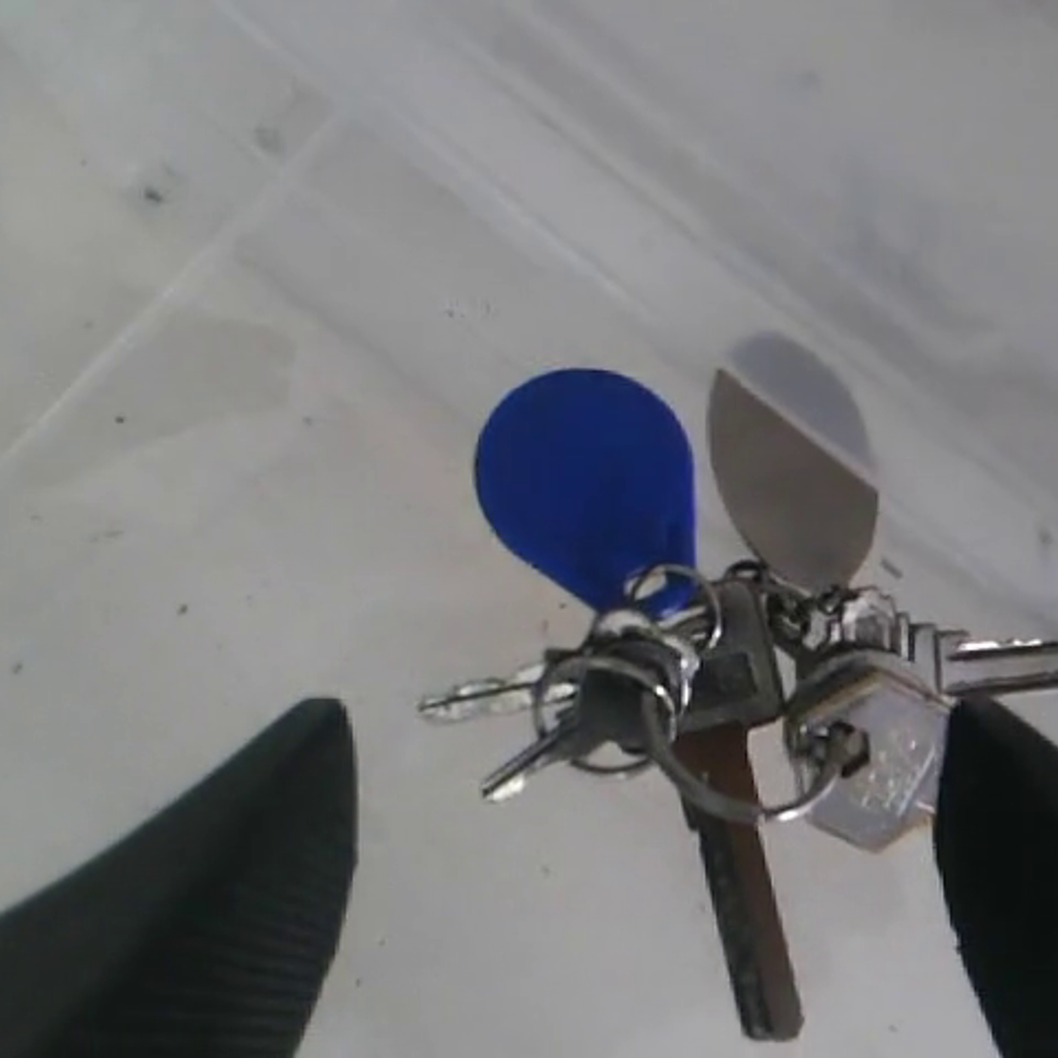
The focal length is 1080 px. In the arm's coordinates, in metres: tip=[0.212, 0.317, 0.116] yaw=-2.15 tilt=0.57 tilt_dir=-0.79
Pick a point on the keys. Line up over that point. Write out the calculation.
Keys: at (715, 662)
Going straight down, the gripper lands at: (635, 756)
Gap right in the image ≈ 0.013 m
Gap up in the image ≈ 0.012 m
Image right, in the arm's axes = (cos(yaw), sin(yaw)) = (cos(-2.15), sin(-2.15)) = (-0.547, -0.837)
Image up, in the arm's axes = (-sin(yaw), cos(yaw)) = (0.837, -0.547)
Move = gap right × image right + gap up × image up = 0.013 × (-0.547, -0.837) + 0.012 × (0.837, -0.547) = (0.003, -0.017) m
Target = tip + move = (0.212, 0.317) + (0.003, -0.017) = (0.215, 0.300) m
Distance to move = √(0.003² + (-0.017)²) = 0.017 m
Lined up before the move (within 0.02 m)? 0.017 < 0.02, so yes
